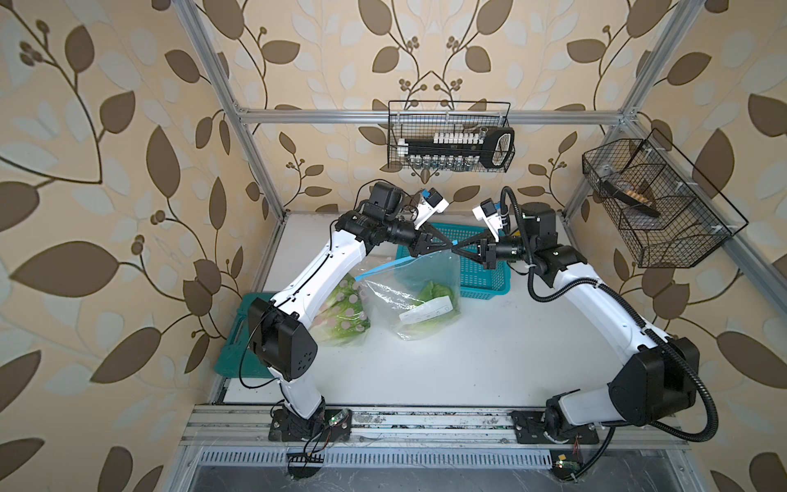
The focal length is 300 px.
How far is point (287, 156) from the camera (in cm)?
107.0
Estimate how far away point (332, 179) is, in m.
1.150
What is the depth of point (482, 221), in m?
0.661
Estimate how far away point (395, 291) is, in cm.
76.4
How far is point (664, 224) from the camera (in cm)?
75.4
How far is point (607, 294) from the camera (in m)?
0.500
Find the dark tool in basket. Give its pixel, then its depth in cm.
(644, 208), 76.4 cm
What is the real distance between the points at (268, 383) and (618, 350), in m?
0.556
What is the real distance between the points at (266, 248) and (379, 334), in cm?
60.3
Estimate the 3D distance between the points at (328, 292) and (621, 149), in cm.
98.8
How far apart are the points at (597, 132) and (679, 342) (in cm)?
79.2
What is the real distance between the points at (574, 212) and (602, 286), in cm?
81.9
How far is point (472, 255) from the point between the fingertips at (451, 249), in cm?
5.2
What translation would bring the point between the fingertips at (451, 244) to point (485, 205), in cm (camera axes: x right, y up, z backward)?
6.3, 8.4, 6.0
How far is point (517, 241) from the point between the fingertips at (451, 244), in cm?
14.7
